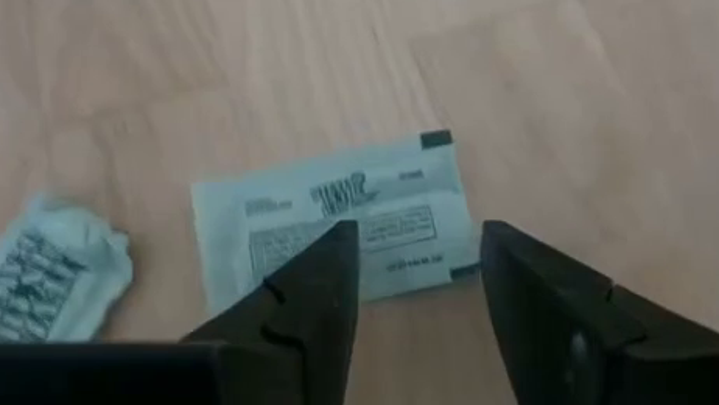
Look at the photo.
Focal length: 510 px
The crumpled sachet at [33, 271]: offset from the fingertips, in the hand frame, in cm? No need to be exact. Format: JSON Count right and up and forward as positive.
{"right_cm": -9, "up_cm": -1, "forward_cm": 0}
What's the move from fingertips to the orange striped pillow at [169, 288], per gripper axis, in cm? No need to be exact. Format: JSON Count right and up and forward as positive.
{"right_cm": null, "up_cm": null, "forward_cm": null}
